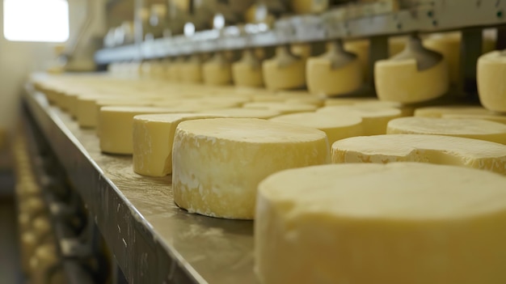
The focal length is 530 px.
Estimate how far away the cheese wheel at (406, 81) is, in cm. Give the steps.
Opposite edges: (374, 82), (448, 79)
Actual size ≈ 20.6 cm
Size in pixels = √((448 − 374)² + (82 − 79)²) = 74 px
Depth = focal length × actual size / size in pixels = 530 × 20.6 / 74 = 147.5 cm
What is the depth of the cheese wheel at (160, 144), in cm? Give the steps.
Opposite edges: (134, 116), (223, 116)
Actual size ≈ 15.5 cm
Size in pixels = 223 − 134 = 89 px
Depth = focal length × actual size / size in pixels = 530 × 15.5 / 89 = 92.3 cm
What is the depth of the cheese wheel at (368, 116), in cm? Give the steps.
Opposite edges: (317, 111), (401, 115)
Actual size ≈ 18.7 cm
Size in pixels = √((401 − 317)² + (115 − 111)²) = 84 px
Depth = focal length × actual size / size in pixels = 530 × 18.7 / 84 = 118.0 cm
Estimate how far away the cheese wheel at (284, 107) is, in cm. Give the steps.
Opposite edges: (242, 106), (316, 109)
Actual size ≈ 19.7 cm
Size in pixels = √((316 − 242)² + (109 − 106)²) = 74 px
Depth = focal length × actual size / size in pixels = 530 × 19.7 / 74 = 141.1 cm
